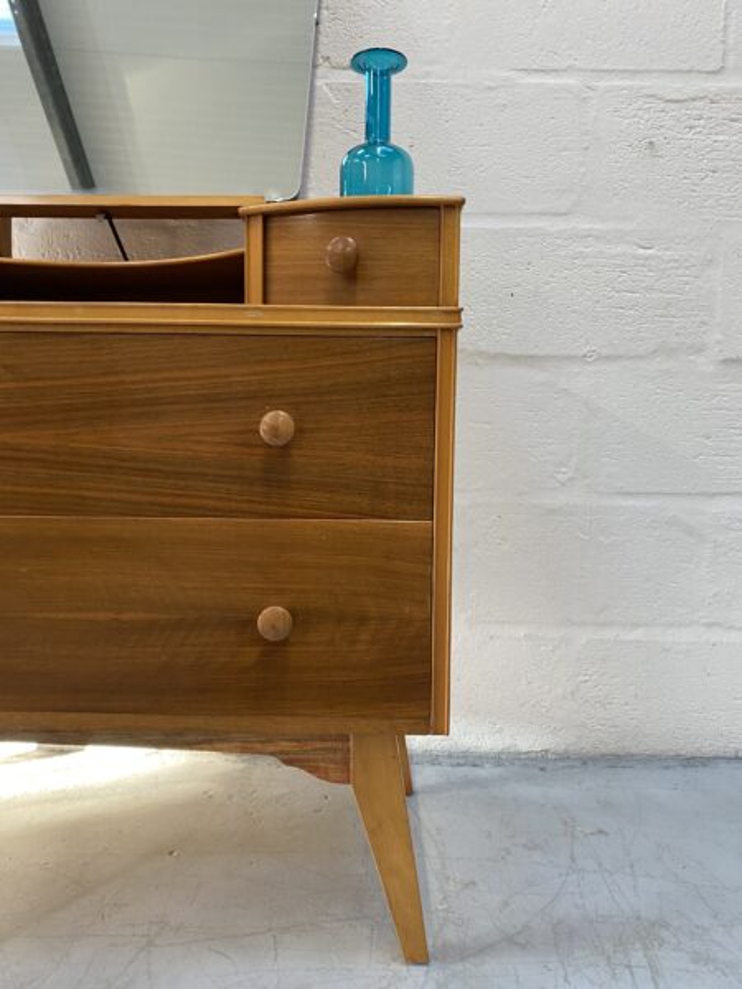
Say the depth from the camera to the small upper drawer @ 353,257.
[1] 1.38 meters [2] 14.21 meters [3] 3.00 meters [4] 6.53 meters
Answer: [1]
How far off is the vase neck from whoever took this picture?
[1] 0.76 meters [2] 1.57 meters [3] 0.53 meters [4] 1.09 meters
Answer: [2]
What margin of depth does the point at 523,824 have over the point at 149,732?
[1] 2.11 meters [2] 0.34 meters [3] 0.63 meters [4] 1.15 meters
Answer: [2]
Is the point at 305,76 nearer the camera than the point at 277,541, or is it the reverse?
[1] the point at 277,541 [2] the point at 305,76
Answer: [1]
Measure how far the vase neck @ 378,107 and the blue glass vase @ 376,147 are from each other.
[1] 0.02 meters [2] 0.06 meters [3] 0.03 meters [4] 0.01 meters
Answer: [2]
